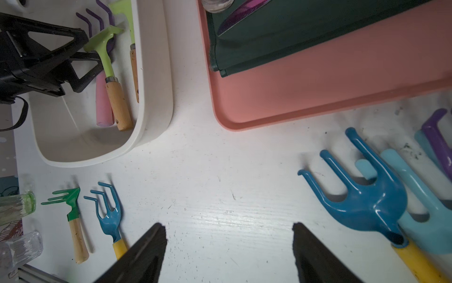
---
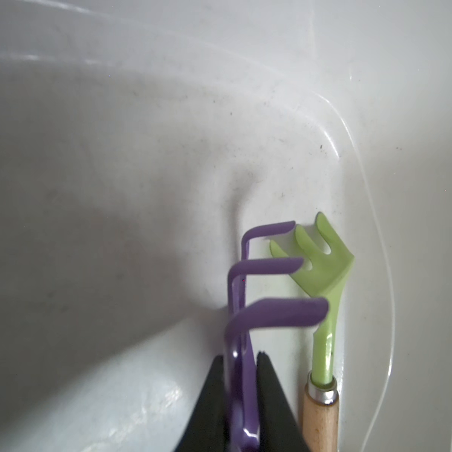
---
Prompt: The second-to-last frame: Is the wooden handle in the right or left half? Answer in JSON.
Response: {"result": "left"}

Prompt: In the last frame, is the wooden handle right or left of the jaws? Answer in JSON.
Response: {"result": "right"}

